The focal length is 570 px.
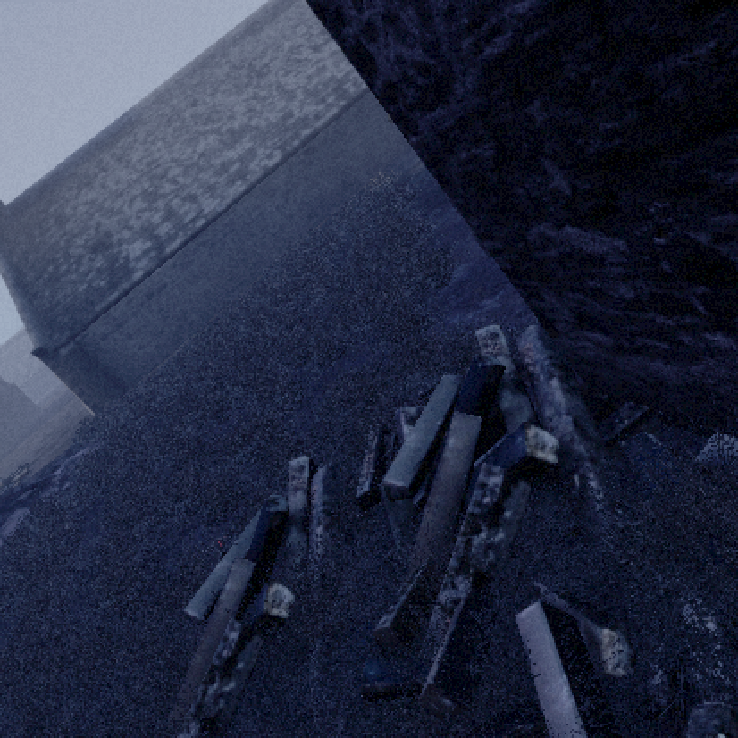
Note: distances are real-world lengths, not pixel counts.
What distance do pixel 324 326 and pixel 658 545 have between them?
7.28 metres

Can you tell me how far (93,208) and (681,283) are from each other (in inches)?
963

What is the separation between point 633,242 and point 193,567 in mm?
4463

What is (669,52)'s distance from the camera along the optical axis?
170cm

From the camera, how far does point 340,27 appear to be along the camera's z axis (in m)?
2.91

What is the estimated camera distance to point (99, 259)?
829 inches

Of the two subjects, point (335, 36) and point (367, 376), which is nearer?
point (335, 36)

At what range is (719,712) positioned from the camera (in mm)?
2237

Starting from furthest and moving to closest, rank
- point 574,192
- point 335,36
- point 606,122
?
point 335,36, point 574,192, point 606,122

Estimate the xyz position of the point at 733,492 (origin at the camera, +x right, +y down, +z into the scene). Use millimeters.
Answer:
(1628, 535, 2831)

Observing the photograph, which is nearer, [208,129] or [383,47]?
[383,47]

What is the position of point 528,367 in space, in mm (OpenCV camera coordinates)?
(1084, -35, 4121)

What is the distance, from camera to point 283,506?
177 inches

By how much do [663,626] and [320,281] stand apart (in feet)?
31.7

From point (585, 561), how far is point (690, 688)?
558 millimetres

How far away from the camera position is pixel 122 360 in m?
20.7

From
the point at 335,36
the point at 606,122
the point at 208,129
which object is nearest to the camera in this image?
the point at 606,122

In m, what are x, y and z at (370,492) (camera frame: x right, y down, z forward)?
(-0.01, 0.90, 4.41)

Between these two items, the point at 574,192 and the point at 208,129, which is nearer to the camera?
the point at 574,192

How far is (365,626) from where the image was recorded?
342 centimetres

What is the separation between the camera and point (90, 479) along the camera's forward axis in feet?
38.9

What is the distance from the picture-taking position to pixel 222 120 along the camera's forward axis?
22.8 meters

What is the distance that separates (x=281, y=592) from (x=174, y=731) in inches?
42.8
